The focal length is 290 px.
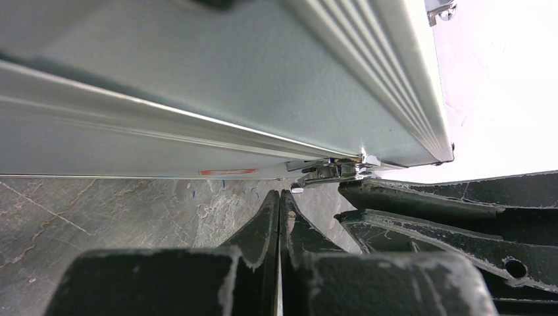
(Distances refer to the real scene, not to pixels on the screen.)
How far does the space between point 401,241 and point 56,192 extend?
162 mm

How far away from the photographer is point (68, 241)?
0.442 ft

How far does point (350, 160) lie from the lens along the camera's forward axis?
5.46 inches

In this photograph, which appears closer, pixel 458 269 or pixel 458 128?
pixel 458 269

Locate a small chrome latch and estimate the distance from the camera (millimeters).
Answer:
[329, 172], 142 millimeters

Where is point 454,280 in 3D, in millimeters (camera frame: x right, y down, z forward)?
(19, 13, 31)

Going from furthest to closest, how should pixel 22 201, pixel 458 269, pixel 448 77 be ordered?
pixel 448 77, pixel 22 201, pixel 458 269

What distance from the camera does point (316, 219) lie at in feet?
1.202

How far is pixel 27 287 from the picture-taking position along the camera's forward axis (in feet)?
0.395

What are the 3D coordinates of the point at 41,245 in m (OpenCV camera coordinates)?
(-0.108, 0.039, 0.126)

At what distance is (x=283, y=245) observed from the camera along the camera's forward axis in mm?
78

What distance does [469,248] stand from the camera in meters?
0.125

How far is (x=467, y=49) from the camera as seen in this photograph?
512 millimetres

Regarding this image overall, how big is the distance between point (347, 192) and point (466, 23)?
0.529m

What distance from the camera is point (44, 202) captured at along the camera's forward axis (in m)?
0.128

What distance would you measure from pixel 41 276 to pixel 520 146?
0.711 meters

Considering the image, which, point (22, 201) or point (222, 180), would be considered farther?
point (222, 180)

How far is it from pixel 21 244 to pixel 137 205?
0.176 feet
